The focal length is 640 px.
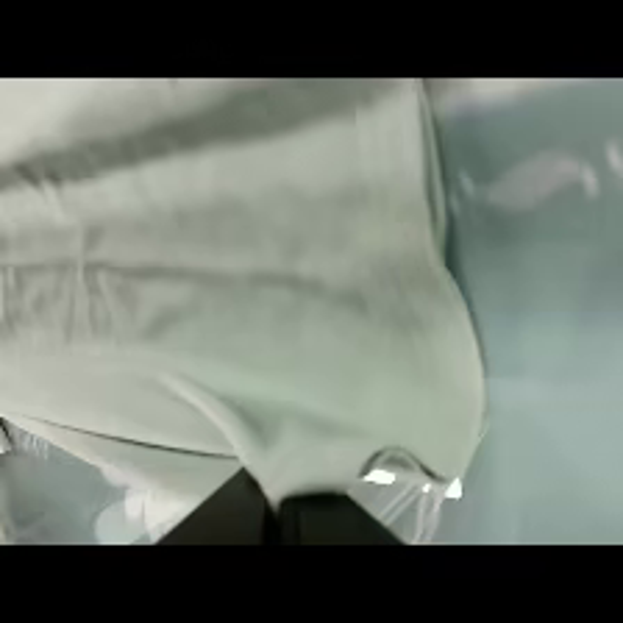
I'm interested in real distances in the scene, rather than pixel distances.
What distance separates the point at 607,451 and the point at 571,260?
55 millimetres

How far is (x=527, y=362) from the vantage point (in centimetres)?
17.9

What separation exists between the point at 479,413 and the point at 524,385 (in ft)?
0.060

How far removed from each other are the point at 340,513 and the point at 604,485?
8.4cm

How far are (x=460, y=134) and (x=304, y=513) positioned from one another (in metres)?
0.103

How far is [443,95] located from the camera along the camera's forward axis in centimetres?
16.3

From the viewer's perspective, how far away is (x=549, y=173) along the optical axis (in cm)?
15.4

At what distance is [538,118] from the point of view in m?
0.151

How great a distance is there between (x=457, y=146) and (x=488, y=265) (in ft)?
0.108

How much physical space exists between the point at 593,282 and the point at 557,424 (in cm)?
4.4

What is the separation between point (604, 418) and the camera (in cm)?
17.1

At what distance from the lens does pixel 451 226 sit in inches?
6.97

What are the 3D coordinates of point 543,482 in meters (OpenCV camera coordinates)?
(0.082, 0.041, 0.191)

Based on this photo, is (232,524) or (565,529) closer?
(232,524)

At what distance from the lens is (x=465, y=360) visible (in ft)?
0.629

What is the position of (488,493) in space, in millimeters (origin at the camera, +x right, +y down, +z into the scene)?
(70, 48, 206)

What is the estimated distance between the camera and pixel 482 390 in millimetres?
192

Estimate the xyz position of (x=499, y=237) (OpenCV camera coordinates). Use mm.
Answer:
(61, -29, 169)

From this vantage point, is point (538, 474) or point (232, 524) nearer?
point (232, 524)

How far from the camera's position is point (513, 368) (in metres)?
0.182
